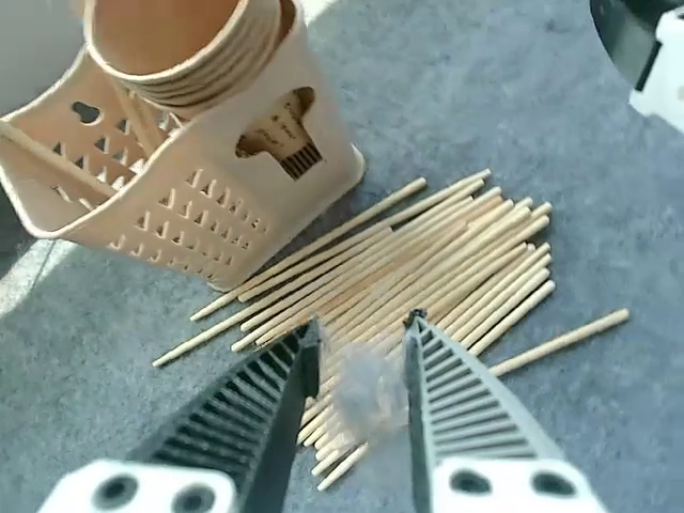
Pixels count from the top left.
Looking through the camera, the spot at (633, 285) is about 28 cm away.
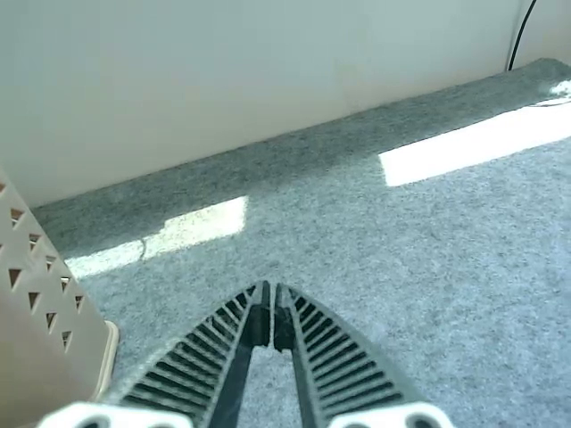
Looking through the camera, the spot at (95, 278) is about 32 cm away.
